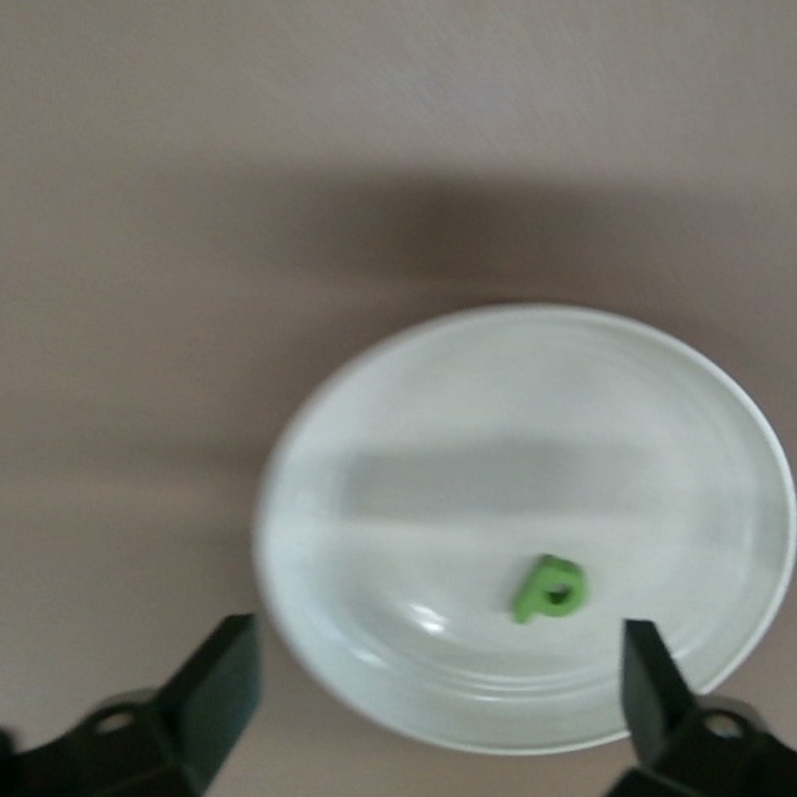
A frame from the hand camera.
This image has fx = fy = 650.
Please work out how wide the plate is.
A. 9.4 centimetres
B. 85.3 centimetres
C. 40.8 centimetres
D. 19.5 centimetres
D. 19.5 centimetres
